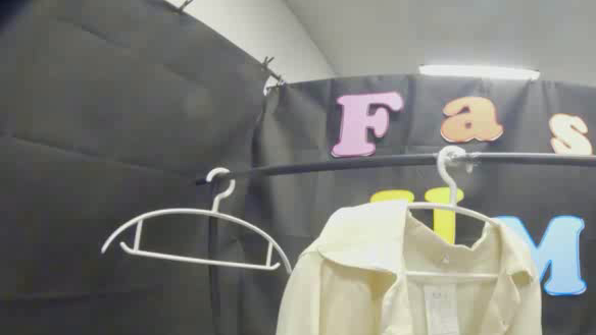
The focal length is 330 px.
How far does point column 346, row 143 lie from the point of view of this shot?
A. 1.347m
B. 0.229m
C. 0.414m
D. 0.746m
A. 1.347m
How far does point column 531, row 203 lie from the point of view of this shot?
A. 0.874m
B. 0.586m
A. 0.874m
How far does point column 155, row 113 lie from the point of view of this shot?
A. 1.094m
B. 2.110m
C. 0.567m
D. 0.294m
A. 1.094m
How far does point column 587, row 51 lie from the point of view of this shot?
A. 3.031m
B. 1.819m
B. 1.819m
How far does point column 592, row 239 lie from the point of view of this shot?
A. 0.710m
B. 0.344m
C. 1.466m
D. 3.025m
A. 0.710m
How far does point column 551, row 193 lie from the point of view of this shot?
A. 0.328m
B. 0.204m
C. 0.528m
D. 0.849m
D. 0.849m
